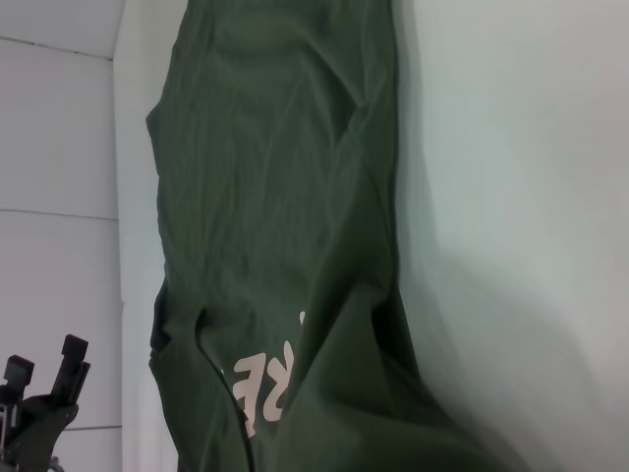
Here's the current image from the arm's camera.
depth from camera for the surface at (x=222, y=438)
18.4 inches
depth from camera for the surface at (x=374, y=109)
11.0 inches
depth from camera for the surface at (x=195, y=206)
24.4 inches
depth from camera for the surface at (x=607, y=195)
7.4 inches
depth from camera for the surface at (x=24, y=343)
38.1 inches
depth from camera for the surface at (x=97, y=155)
46.7 inches
